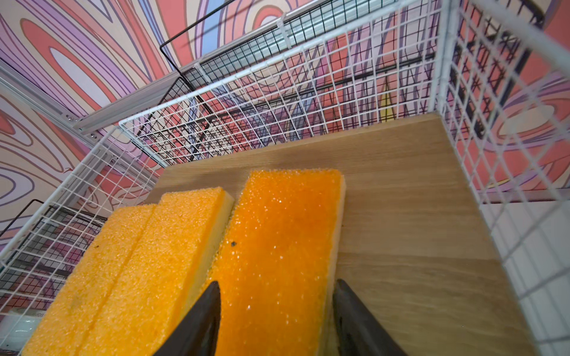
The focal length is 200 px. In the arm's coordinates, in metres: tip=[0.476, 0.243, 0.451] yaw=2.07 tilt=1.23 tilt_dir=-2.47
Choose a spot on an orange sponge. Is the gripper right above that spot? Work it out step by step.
Orange sponge: pixel (272, 270)
Spot straight below the gripper: (271, 291)
Error right in the picture ~ 0.001 m
Error up in the picture ~ 0.008 m
Picture right, in the arm's axes = (cos(yaw), sin(yaw)) = (cos(2.07), sin(2.07)) = (-0.479, 0.878)
Picture up, in the arm's axes = (-sin(yaw), cos(yaw)) = (-0.878, -0.479)
Move = error right * picture right + error up * picture up = 0.001 * (-0.479, 0.878) + 0.008 * (-0.878, -0.479) = (-0.008, -0.003) m
Target = tip + move = (0.476, 0.243) + (-0.008, -0.003) = (0.468, 0.240) m
Distance to move = sqrt((-0.008)**2 + (-0.003)**2) = 0.009 m
Lined up (within 0.02 m)? 0.009 < 0.02, so yes
